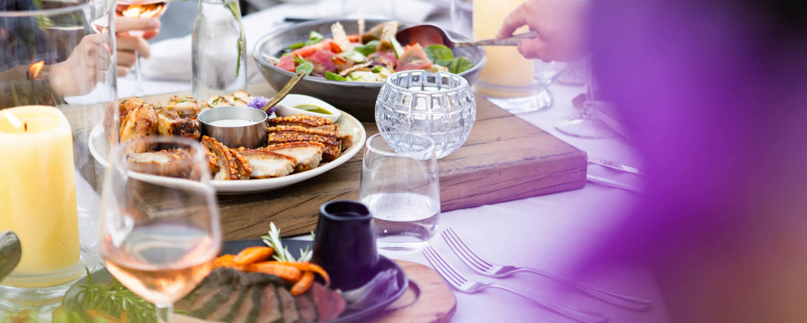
the clear drinking glass at x=401, y=189 width across = 72 millimeters
the serving spoon at x=444, y=38 compared to the crystal votive holder at x=428, y=107, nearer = the crystal votive holder
the clear drinking glass at x=401, y=189 z-depth = 827 millimeters
viewer distance to the silver fork at x=512, y=271 = 811 millimeters
